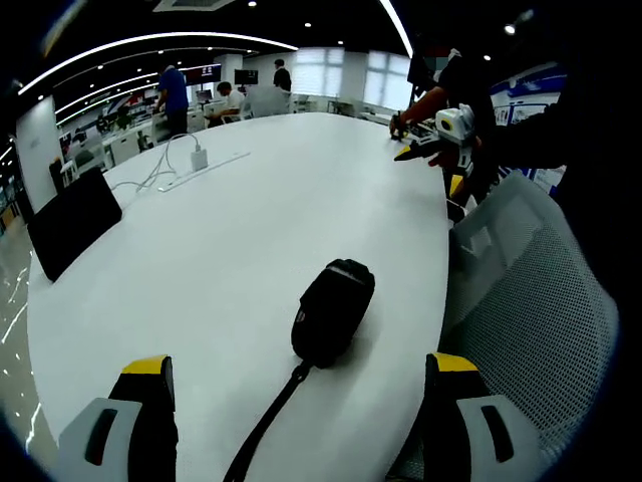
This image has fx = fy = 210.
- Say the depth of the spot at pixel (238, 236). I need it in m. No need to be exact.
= 0.30
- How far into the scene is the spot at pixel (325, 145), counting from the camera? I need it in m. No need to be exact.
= 0.70
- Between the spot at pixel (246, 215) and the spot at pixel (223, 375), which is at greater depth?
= spot at pixel (246, 215)
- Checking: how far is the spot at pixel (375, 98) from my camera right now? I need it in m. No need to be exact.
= 3.94
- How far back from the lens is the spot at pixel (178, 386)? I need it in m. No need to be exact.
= 0.15
